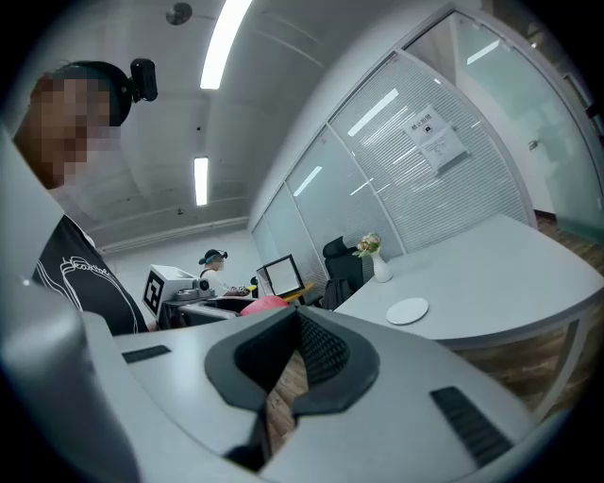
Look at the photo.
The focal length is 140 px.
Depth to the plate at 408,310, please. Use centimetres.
40.5

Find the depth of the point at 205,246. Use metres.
3.378

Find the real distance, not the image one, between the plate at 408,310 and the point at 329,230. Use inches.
57.3

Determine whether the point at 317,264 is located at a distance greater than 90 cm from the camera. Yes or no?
Yes.

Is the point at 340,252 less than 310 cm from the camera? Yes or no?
Yes.

